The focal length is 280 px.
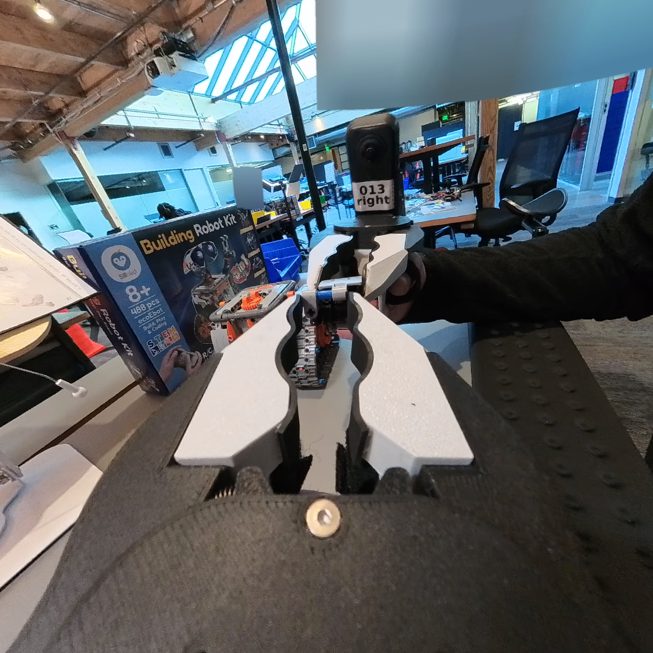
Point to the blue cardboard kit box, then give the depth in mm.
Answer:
(153,299), 382 mm

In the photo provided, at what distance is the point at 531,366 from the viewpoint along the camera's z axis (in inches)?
10.72

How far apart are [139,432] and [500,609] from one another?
78mm

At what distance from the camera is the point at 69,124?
193.41 inches

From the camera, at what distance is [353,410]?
0.243 feet

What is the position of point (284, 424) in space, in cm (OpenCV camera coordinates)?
(-1.1, 2.5, 7.0)

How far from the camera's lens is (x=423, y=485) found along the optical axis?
6.1 cm

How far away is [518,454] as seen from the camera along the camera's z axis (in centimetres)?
6.4

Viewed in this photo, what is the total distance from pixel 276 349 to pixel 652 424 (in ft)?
4.982

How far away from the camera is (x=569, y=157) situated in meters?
4.343

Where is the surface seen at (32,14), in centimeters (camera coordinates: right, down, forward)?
(-341.8, -361.6, 320.0)

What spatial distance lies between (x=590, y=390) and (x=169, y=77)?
5.183m

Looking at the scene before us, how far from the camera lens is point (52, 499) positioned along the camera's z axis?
286 millimetres

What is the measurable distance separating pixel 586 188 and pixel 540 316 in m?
5.252

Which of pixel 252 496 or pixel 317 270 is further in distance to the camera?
pixel 317 270

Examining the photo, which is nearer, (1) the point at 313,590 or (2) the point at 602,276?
(1) the point at 313,590

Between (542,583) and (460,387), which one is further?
(460,387)

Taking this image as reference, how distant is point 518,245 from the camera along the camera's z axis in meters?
0.322
